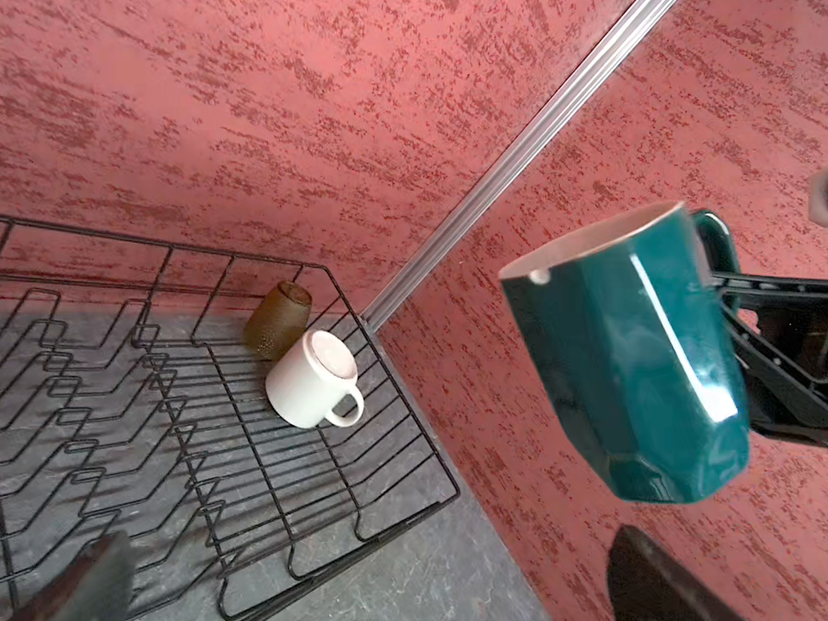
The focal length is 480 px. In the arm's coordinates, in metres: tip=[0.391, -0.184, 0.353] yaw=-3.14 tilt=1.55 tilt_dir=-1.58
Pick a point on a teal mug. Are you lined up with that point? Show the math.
Teal mug: at (611, 294)
Where the gripper would land if lowered vertically: below the image
Error right in the image ≈ 0.077 m
Error up in the image ≈ 0.102 m
Image right, in the arm's axes = (cos(yaw), sin(yaw)) = (cos(-3.14), sin(-3.14)) = (-1.000, -0.002)
Image up, in the arm's axes = (-sin(yaw), cos(yaw)) = (0.002, -1.000)
Move = error right × image right + error up × image up = 0.077 × (-1.000, -0.002) + 0.102 × (0.002, -1.000) = (-0.077, -0.102) m
New position = tip + move = (0.391, -0.184) + (-0.077, -0.102) = (0.314, -0.286) m
Distance to move = √((-0.077)² + (-0.102)²) = 0.128 m
Lined up (within 0.02 m)? 0.128 ≥ 0.02, so no
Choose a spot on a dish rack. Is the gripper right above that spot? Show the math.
Dish rack: at (96, 416)
Where the gripper would land if lowered vertically: below the image
Error right in the image ≈ -0.060 m
Error up in the image ≈ 0.284 m
Image right, in the arm's axes = (cos(yaw), sin(yaw)) = (cos(-3.14), sin(-3.14)) = (-1.000, -0.002)
Image up, in the arm's axes = (-sin(yaw), cos(yaw)) = (0.002, -1.000)
Move = error right × image right + error up × image up = -0.060 × (-1.000, -0.002) + 0.284 × (0.002, -1.000) = (0.061, -0.284) m
New position = tip + move = (0.391, -0.184) + (0.061, -0.284) = (0.452, -0.468) m
Distance to move = √(0.061² + (-0.284)²) = 0.290 m
Lined up (within 0.02 m)? 0.290 ≥ 0.02, so no
